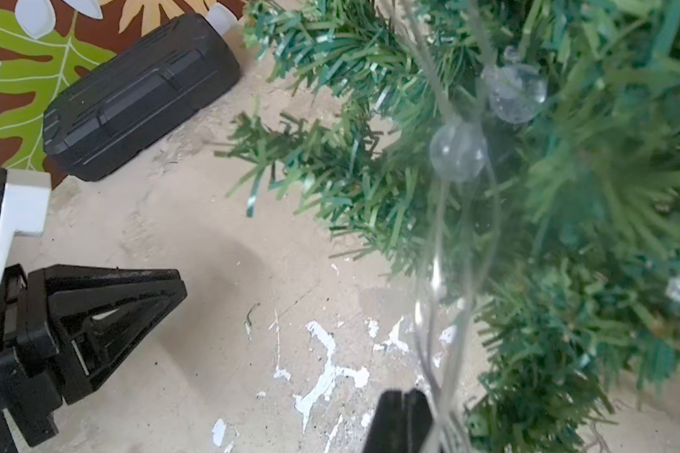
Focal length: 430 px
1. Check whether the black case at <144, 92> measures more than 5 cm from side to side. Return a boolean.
True
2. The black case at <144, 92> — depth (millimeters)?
About 531 mm.
